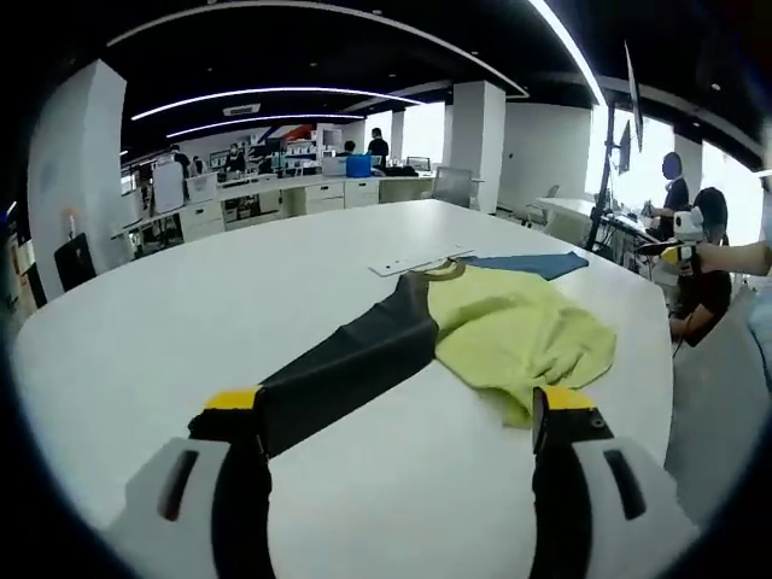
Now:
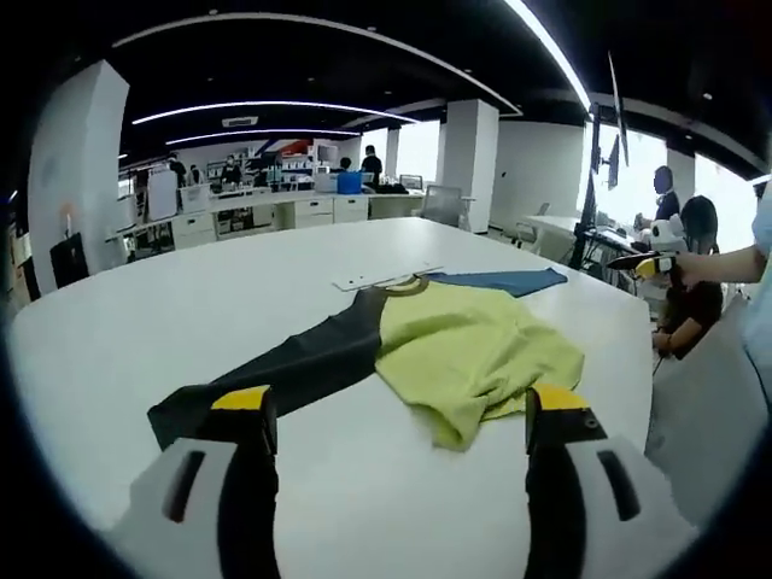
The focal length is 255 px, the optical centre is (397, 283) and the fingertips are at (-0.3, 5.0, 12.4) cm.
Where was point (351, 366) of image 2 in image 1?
[413, 353]
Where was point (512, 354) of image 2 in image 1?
[555, 335]
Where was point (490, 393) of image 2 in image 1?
[546, 373]
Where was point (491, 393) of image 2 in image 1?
[547, 373]
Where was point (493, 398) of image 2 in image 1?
[550, 378]
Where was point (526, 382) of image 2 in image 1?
[573, 363]
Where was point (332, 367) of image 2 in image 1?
[392, 356]
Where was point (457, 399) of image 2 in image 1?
[519, 381]
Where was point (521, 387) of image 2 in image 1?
[570, 367]
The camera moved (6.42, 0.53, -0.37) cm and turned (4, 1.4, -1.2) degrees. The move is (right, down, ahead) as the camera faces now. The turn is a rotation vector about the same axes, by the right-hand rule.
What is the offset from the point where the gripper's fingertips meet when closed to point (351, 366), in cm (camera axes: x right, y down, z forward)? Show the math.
Same point in image 1: (413, 353)
Lens distortion: small
Corrected for the turn = (413, 353) rotated by (-4, -1.4, 1.2) degrees = (405, 373)
Shift in x = 405 - 351 = 54 px
Pixels from centre = 405 - 397 = 8 px
Depth = (focal length · move right - pixels from centre · move ahead) / shift = (255 · 6.42 - 8 · (-0.37)) / 54 = (1637.1 - (-2.96)) / 54 = 1640.06 / 54 = 30.4 cm
Right of the camera ≈ -5.7 cm
Down from the camera ≈ 10.3 cm
Offset = (right, down, depth) - fingertips = (-5.7, 10.3, 30.4) - (-0.3, 5.0, 12.4) = (-5.4, 5.3, 18.0) cm
Between the fingers? no
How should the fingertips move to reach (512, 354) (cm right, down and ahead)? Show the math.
Same point in image 1: (555, 335)
Lens distortion: too large to triangulate
Estimated depth ≈ 32.6 cm
Right of the camera ≈ 16.2 cm
Down from the camera ≈ 9.9 cm
Offset = (right, down, depth) - fingertips = (16.2, 9.9, 32.6) - (-0.3, 5.0, 12.4) = (16.5, 4.9, 20.2) cm
Between the fingers? no
